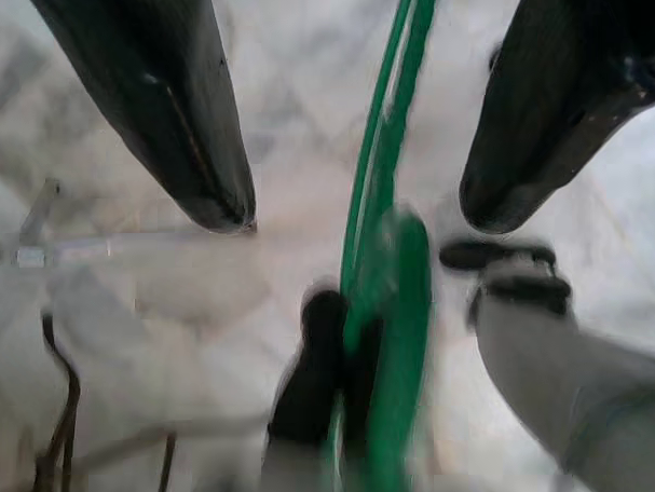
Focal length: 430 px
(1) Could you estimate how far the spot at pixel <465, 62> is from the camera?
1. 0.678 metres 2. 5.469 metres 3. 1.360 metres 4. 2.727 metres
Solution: 1.
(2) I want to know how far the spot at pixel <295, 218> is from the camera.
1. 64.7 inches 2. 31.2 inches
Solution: 2.
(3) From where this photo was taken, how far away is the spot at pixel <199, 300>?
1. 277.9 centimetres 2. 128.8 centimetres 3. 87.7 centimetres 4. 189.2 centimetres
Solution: 3.
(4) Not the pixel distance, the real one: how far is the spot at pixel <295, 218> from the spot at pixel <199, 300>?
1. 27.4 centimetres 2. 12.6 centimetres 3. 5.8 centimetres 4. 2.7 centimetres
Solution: 1.
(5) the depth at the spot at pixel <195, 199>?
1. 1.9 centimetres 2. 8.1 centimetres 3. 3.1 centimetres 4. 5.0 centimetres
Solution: 2.
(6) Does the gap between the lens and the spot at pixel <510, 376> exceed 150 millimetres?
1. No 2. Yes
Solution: 2.
